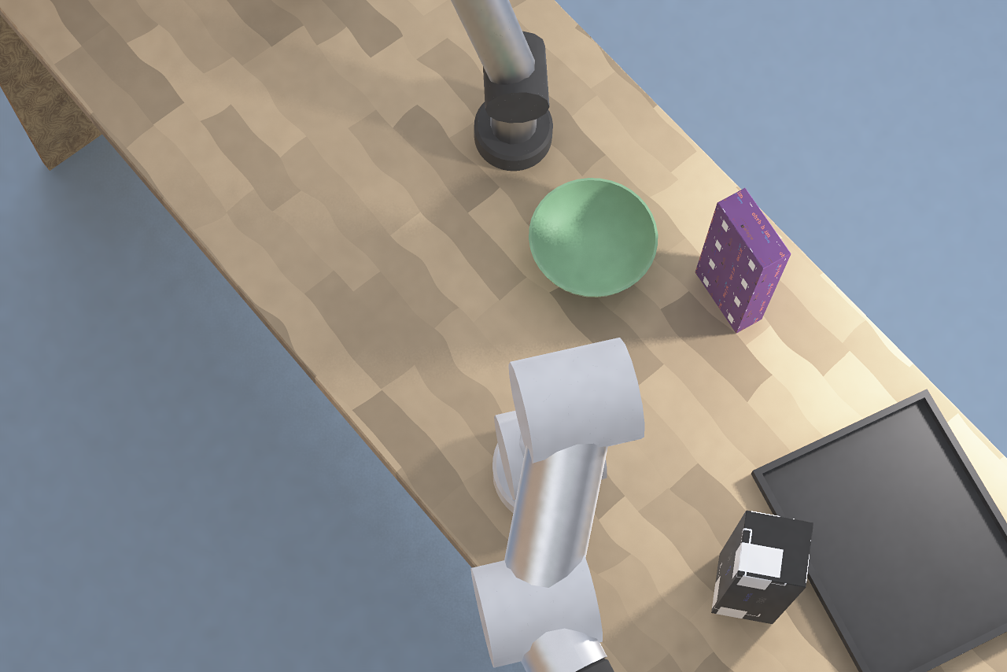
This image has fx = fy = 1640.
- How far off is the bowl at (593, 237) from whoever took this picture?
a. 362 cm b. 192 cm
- b.
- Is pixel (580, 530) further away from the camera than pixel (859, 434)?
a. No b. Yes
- a.
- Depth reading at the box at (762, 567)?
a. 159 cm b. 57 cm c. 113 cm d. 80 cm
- a.
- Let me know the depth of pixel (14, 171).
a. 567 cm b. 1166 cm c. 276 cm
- c.
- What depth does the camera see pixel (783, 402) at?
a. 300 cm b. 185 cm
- b.
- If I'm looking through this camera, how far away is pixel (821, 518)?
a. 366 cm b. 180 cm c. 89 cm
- b.
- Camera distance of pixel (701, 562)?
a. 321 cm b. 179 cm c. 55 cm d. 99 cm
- b.
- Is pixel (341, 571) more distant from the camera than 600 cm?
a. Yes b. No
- b.
